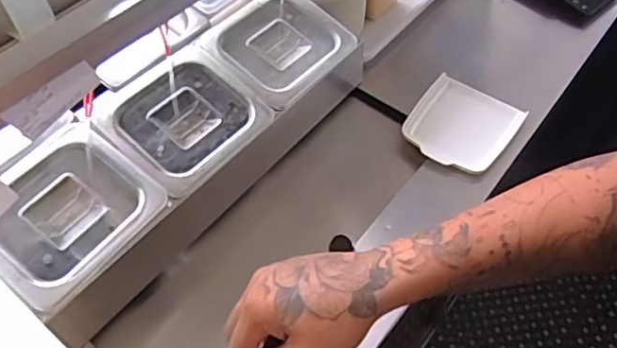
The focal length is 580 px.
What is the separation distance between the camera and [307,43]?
0.819 meters

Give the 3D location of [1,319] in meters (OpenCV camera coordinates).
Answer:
(-0.352, 0.166, 0.703)

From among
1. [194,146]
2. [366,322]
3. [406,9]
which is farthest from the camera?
[406,9]

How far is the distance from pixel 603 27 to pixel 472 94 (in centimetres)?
30.9

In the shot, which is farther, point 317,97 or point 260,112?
point 317,97

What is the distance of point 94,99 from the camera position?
737 millimetres

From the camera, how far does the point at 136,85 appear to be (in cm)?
75.4

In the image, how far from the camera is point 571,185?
0.409 m

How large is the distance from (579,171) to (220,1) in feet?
1.896

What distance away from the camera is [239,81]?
769 mm

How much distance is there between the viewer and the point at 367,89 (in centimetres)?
89.5

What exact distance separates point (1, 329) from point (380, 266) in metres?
0.520

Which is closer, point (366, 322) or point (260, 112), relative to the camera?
point (366, 322)

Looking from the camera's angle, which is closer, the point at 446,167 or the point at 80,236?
the point at 80,236

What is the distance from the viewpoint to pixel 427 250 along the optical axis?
15.54 inches

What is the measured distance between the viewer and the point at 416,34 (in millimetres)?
1025

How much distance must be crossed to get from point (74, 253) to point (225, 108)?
9.92 inches

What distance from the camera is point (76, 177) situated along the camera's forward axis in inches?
27.10

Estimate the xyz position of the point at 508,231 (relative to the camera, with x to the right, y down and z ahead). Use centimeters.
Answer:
(14.2, 4.0, 40.1)

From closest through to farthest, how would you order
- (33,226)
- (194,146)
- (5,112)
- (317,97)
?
(5,112) < (33,226) < (194,146) < (317,97)

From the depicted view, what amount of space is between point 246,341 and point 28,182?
41.3 centimetres

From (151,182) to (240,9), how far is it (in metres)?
0.293

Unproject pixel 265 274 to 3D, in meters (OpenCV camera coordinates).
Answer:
(-0.030, 0.070, 0.409)
